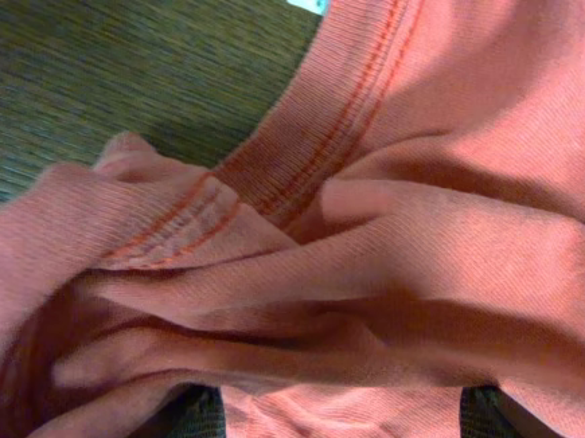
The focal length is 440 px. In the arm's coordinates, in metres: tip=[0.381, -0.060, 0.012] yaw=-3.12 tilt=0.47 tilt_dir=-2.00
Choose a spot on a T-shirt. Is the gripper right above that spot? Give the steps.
T-shirt: pixel (483, 216)
Where the gripper would land: (336, 386)
Error right in the picture: about 0.037 m
Error up in the picture: about 0.040 m
Picture right, in the arm's axes = (cos(yaw), sin(yaw)) = (cos(-3.12), sin(-3.12)) = (-1.000, -0.022)
Picture up, in the arm's axes = (-sin(yaw), cos(yaw)) = (0.022, -1.000)
Move = error right * picture right + error up * picture up = 0.037 * (-1.000, -0.022) + 0.040 * (0.022, -1.000) = (-0.036, -0.041) m
New position = tip + move = (0.381, -0.060) + (-0.036, -0.041) = (0.345, -0.101) m
Length of the move = sqrt((-0.036)^2 + (-0.041)^2) = 0.055 m
Lined up (within 0.02 m)? 0.055 >= 0.02, so no
